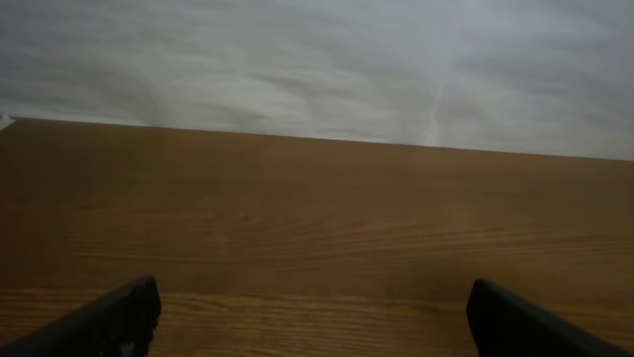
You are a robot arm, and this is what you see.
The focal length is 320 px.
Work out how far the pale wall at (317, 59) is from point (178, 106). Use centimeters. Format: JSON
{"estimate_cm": 28.0}
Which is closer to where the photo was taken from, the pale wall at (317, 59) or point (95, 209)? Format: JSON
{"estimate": "point (95, 209)"}
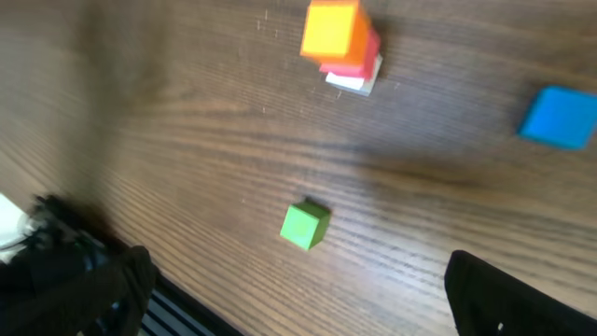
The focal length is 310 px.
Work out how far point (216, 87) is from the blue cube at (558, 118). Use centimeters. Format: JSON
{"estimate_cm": 25.4}
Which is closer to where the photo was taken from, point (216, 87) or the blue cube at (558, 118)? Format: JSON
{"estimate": "blue cube at (558, 118)"}
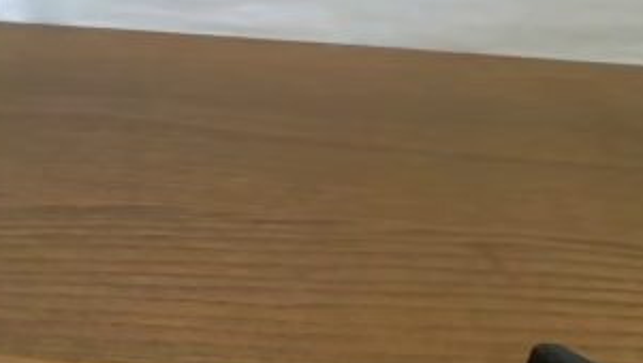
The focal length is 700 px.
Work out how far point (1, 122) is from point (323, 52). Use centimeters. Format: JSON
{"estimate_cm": 28.6}
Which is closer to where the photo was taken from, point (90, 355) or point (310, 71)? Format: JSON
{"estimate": "point (90, 355)"}
